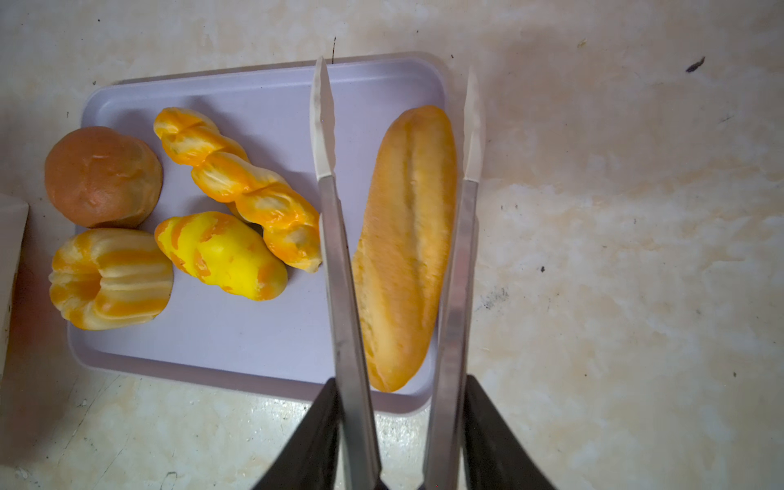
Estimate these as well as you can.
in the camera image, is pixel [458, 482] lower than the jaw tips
yes
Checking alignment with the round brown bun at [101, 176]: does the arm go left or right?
left
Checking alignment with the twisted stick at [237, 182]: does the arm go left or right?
left
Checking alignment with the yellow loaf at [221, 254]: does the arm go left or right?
left
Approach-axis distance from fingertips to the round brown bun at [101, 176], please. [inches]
7.0 in
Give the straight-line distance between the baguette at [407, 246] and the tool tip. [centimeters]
9.6 cm
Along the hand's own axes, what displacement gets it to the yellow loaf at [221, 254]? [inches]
left 5.4 in; down 0.8 in; forward 5.1 in
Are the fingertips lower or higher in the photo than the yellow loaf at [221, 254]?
lower
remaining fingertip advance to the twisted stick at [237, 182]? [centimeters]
16.3 cm
